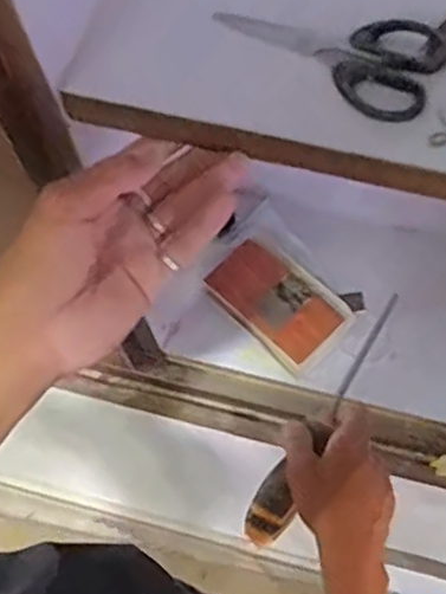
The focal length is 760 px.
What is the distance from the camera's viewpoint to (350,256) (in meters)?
0.804

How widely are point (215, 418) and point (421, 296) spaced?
0.809 ft

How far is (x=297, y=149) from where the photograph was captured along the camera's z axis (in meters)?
0.419

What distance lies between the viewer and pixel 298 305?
753 mm

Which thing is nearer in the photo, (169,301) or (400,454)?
(400,454)

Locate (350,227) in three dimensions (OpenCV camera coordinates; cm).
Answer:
(13.6, -7.2, 80.5)

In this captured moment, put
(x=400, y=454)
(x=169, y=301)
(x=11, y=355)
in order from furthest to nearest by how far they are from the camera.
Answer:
(x=169, y=301)
(x=400, y=454)
(x=11, y=355)

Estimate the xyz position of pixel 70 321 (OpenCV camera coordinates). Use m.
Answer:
(-0.075, 0.013, 0.385)

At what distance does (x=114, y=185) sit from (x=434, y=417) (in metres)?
0.466

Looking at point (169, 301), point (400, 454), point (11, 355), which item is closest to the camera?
point (11, 355)

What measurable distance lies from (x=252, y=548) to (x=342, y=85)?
118.2 centimetres

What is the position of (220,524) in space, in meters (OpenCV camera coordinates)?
(-0.005, 0.449, 1.461)

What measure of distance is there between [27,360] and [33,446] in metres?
1.172

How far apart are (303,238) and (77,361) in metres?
0.469

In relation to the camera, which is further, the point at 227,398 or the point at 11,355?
the point at 227,398

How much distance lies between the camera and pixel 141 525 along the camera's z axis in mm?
1489

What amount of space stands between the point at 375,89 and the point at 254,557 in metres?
1.194

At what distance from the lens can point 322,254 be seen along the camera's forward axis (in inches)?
32.05

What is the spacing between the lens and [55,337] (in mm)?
381

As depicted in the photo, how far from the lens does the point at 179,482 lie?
1477 millimetres

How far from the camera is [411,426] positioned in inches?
28.55

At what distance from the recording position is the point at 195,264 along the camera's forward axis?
31.63 inches
